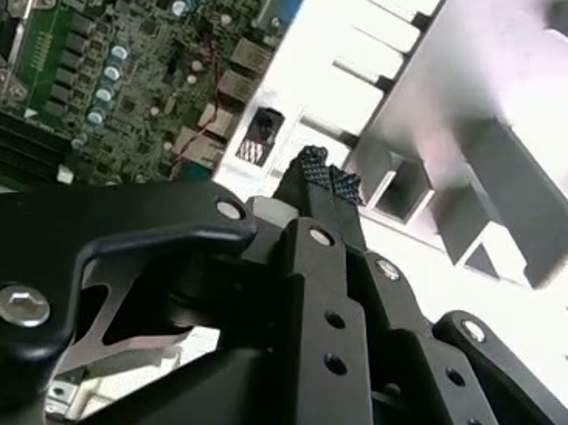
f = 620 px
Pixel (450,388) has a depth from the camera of 9.0 centimetres.
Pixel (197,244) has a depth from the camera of 10.4 centimetres.
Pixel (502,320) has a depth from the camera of 45.4 centimetres.
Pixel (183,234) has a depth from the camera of 10.2 centimetres.
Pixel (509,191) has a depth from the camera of 32.2 centimetres.
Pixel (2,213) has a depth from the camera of 8.5 centimetres.
